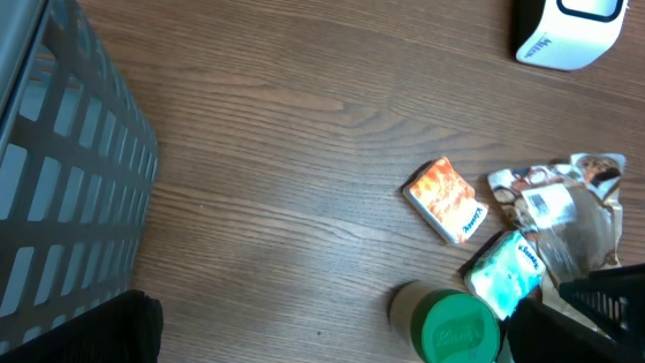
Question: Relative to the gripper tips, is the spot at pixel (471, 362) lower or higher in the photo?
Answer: lower

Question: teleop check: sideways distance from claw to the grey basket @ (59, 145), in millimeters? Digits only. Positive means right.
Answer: -113

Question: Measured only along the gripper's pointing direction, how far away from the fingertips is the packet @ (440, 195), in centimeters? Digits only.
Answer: 25.2

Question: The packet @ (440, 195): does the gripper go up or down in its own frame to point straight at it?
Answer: down

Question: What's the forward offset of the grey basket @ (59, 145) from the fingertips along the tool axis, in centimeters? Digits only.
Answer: 7.5

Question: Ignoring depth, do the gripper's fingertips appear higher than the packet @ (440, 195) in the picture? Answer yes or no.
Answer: no

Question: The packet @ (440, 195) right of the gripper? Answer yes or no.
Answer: yes

